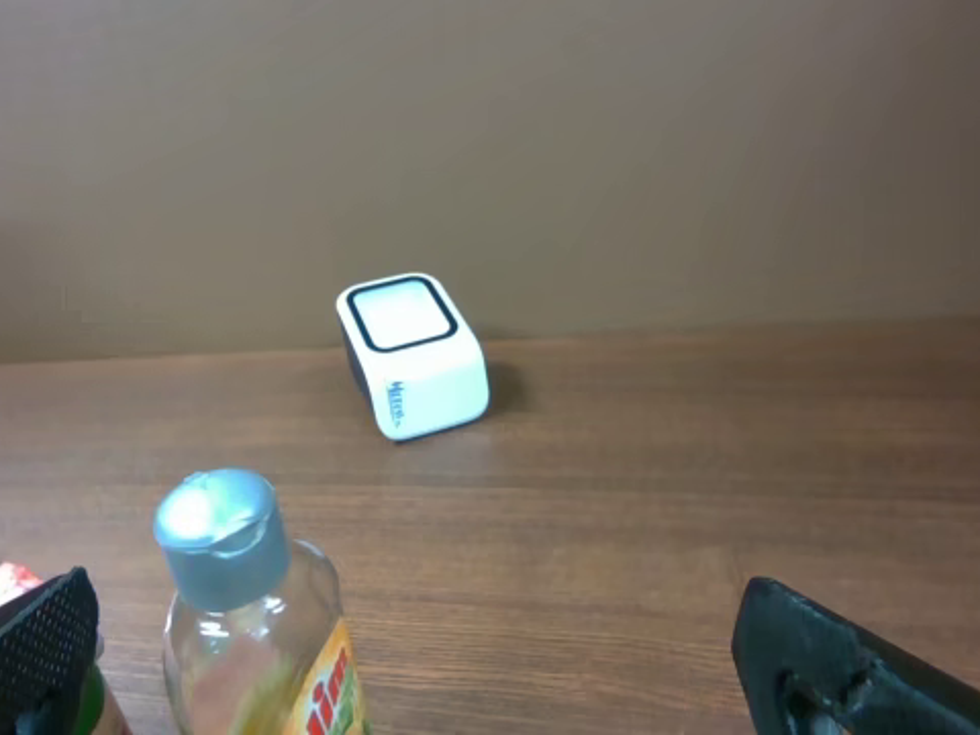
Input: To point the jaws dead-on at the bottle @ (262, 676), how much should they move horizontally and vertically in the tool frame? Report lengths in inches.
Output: Left 1.6 inches, down 3.0 inches.
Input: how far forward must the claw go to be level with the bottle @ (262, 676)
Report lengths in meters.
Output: 0.053 meters.
